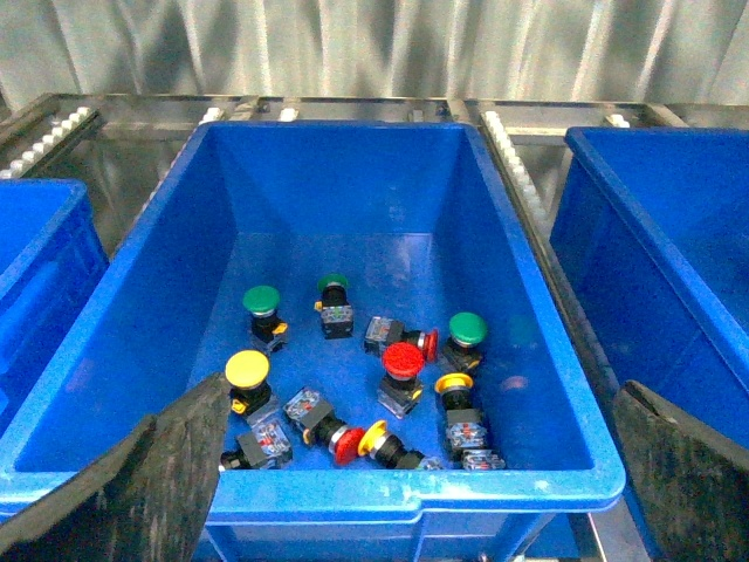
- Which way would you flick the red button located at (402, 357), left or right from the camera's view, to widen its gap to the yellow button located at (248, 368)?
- Right
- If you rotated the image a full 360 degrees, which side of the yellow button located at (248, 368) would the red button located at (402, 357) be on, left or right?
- Right
